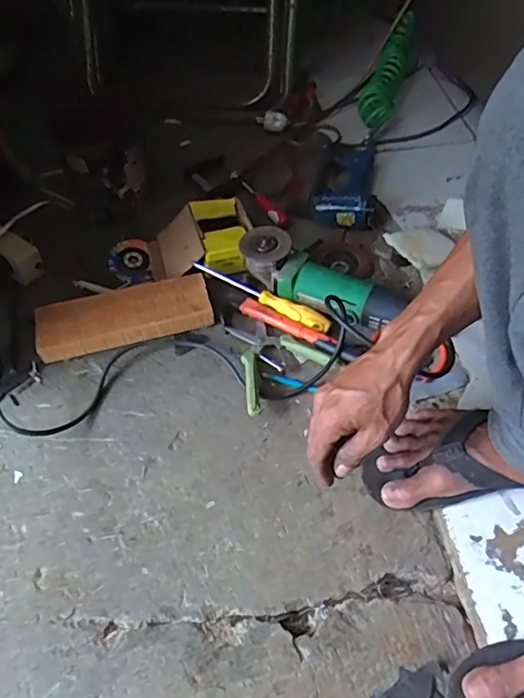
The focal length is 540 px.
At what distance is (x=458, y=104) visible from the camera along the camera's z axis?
3.555 ft

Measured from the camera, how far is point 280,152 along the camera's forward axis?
1.025 metres

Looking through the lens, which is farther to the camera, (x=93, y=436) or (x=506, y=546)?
(x=93, y=436)

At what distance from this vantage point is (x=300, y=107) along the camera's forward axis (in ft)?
3.817

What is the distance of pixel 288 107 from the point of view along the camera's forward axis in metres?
1.115

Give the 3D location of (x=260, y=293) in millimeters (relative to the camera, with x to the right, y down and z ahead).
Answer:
(-2, -78, 770)

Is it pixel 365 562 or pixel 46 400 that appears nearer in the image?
pixel 365 562

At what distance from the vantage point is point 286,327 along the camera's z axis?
75.2cm

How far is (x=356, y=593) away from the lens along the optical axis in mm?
556

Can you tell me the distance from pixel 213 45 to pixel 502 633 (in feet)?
4.057

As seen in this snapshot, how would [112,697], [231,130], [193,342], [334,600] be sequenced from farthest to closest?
[231,130]
[193,342]
[334,600]
[112,697]

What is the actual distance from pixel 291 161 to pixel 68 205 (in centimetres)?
40.7

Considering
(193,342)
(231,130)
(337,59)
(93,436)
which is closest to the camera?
(93,436)

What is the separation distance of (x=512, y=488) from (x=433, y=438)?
0.098 metres

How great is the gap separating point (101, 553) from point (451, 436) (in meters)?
0.402

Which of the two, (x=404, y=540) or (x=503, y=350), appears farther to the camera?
(x=404, y=540)

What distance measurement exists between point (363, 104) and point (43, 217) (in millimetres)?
617

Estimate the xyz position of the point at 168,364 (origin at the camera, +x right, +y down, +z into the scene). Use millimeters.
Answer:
(-126, 21, 733)

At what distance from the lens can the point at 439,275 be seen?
496 mm

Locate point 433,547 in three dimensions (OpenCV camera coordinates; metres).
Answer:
(0.183, 0.212, 0.579)

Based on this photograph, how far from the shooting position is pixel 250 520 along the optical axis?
59.9 cm

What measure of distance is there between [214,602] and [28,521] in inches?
9.07

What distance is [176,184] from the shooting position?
0.964 metres
